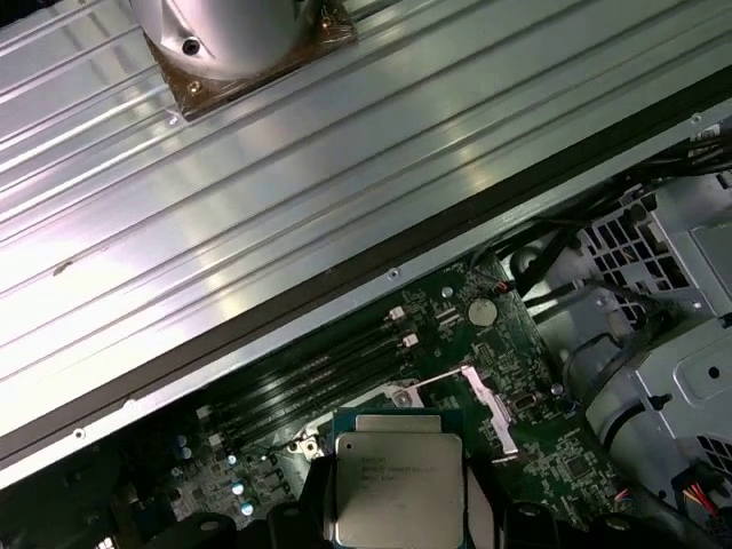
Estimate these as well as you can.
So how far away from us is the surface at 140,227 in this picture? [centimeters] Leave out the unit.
37.0

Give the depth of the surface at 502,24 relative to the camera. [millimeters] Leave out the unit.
372

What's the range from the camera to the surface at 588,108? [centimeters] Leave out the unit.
36.5

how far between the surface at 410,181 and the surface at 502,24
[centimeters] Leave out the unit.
15.3

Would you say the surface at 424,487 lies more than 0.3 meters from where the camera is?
Nope

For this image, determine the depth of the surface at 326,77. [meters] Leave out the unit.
0.375

